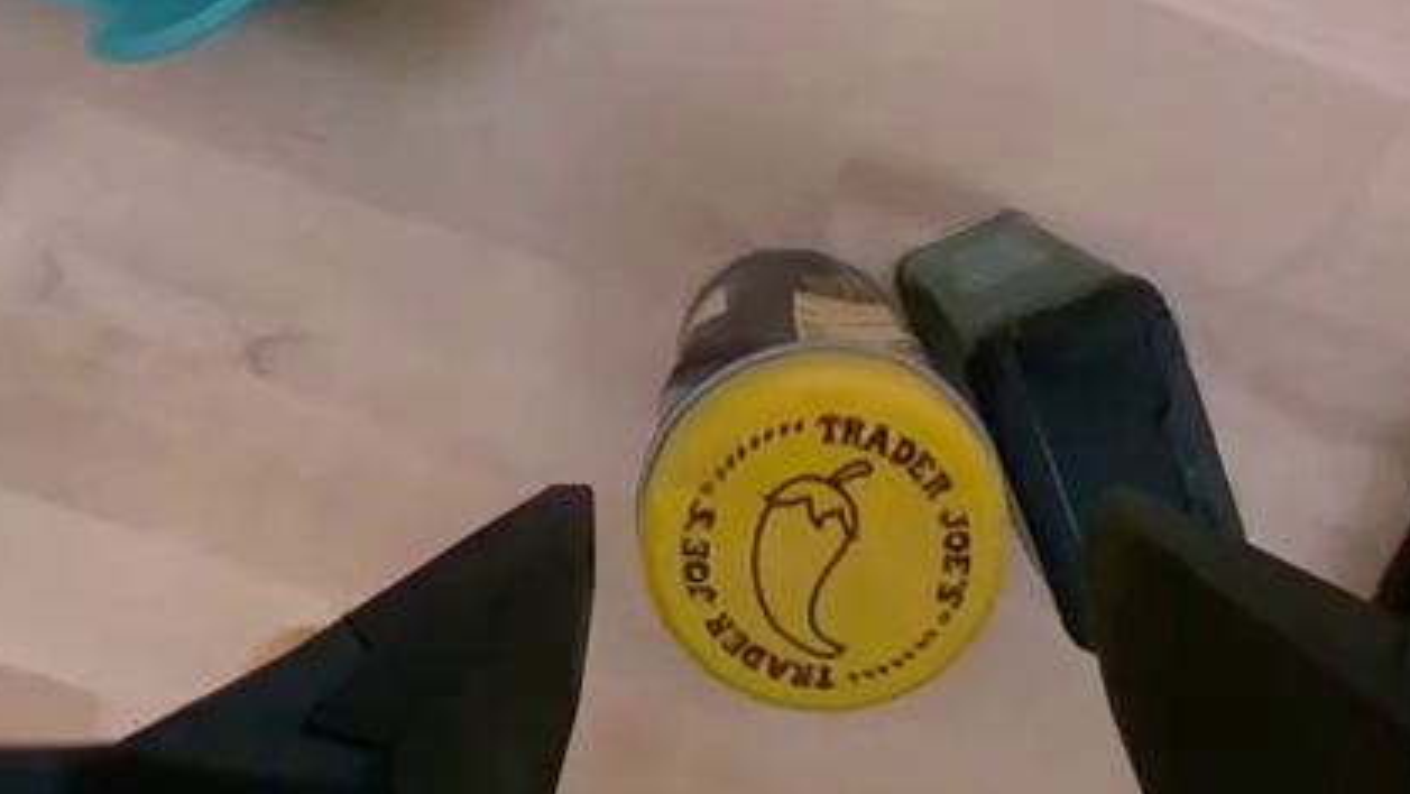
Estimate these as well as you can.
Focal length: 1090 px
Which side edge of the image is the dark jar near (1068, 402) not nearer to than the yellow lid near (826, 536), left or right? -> left
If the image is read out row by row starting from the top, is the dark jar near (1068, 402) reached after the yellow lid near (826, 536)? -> no
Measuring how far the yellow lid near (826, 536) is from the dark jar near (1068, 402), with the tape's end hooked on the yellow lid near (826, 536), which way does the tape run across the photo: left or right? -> right
